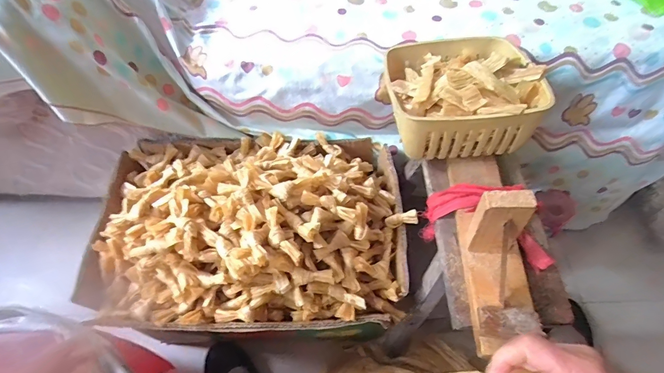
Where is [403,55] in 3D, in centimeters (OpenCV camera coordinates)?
(10.4, -19.1, 53.9)

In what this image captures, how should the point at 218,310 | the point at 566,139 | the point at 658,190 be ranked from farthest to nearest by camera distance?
the point at 658,190
the point at 566,139
the point at 218,310

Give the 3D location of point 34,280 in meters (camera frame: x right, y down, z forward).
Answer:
(-0.771, 0.244, 0.961)

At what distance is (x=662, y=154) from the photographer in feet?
2.048

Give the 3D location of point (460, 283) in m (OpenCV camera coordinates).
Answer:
(0.145, 0.110, 0.419)

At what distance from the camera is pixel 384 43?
56.7cm

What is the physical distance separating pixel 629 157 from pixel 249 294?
66.6 centimetres

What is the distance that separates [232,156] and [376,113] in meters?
0.257

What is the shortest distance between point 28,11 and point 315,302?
0.514 metres

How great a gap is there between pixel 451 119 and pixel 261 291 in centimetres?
31.5

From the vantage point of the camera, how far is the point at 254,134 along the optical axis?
0.638 metres

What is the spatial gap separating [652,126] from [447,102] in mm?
400

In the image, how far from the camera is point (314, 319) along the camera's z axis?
507mm

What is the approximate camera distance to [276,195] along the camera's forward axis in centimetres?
50.0

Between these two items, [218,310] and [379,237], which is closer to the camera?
[218,310]

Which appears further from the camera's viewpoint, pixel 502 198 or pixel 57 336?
pixel 57 336

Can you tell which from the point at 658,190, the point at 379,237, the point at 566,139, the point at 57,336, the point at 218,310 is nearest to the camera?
the point at 57,336

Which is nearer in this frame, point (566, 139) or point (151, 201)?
point (151, 201)

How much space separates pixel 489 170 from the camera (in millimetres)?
475

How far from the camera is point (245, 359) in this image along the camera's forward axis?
687mm

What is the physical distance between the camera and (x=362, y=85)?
570 millimetres

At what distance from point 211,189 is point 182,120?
0.511ft

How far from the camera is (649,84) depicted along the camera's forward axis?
545mm
